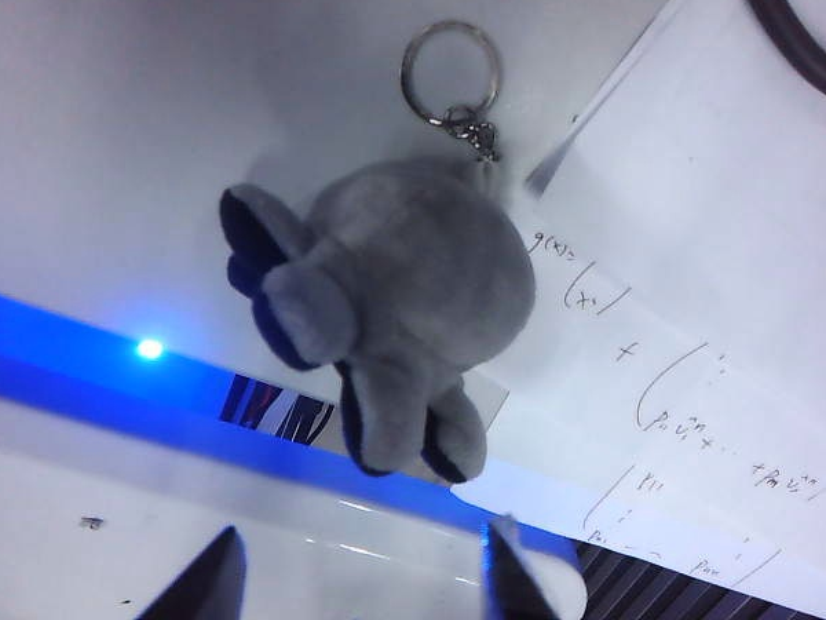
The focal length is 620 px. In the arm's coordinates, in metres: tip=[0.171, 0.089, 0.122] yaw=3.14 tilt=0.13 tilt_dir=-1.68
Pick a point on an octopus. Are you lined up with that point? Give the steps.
Octopus: pixel (405, 291)
Spot straight below the gripper: (372, 440)
Error right in the picture ≈ 0.006 m
Error up in the picture ≈ 0.020 m
Picture right, in the arm's axes = (cos(yaw), sin(yaw)) = (cos(3.14), sin(3.14)) = (-1.000, 0.002)
Picture up, in the arm's axes = (-sin(yaw), cos(yaw)) = (-0.002, -1.000)
Move = error right × picture right + error up × picture up = 0.006 × (-1.000, 0.002) + 0.020 × (-0.002, -1.000) = (-0.006, -0.020) m
Target = tip + move = (0.171, 0.089) + (-0.006, -0.020) = (0.165, 0.069) m
Distance to move = √((-0.006)² + (-0.020)²) = 0.021 m
Lined up (within 0.02 m)? 0.021 ≥ 0.02, so no
